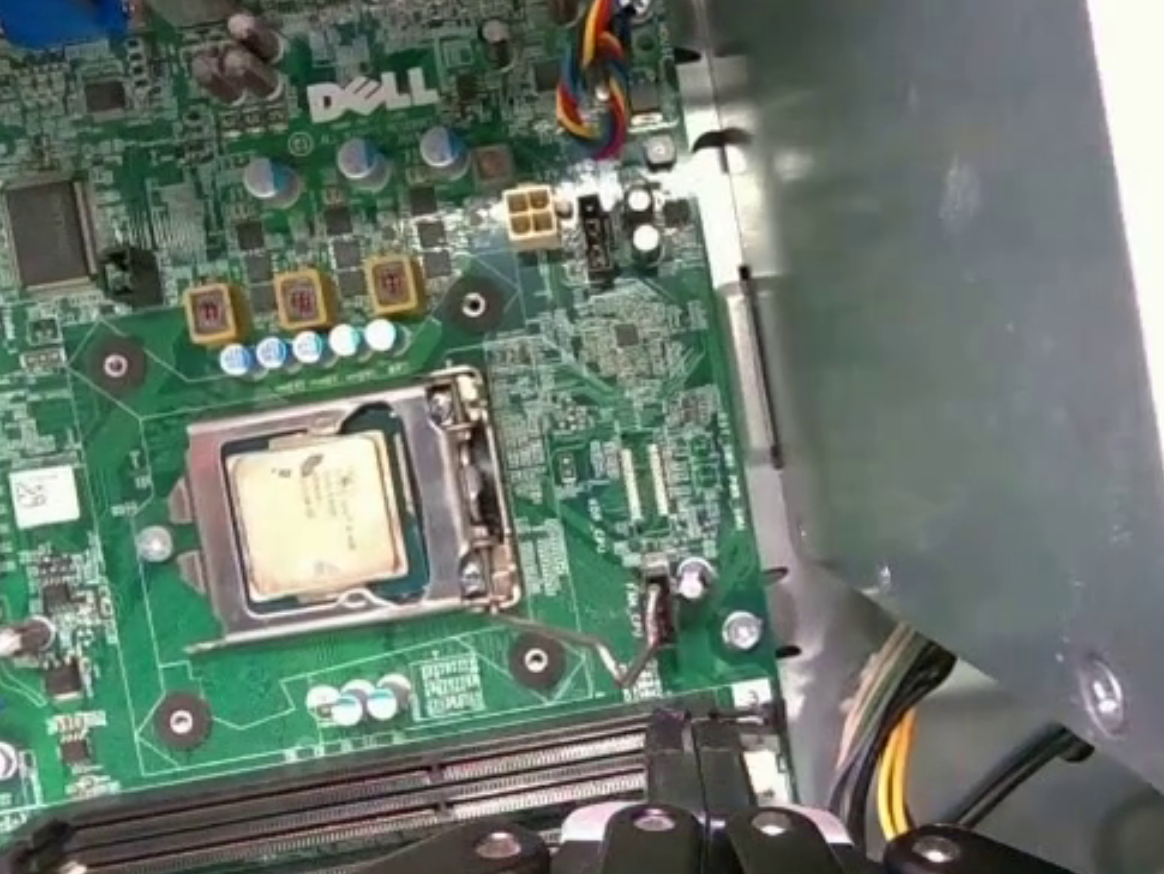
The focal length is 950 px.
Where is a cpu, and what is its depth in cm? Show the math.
Pixel: (315, 517)
Edges: (302, 435), (330, 594)
Size in the image = √((330 - 302)² + (594 - 435)²) = 161 px
Real size ≈ 3.2 cm
Distance = focal length × real size / size in the image = 950 × 3.2 / 161 = 18.9 cm
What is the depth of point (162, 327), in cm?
19.5
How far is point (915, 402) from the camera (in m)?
0.105
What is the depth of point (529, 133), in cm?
19.6
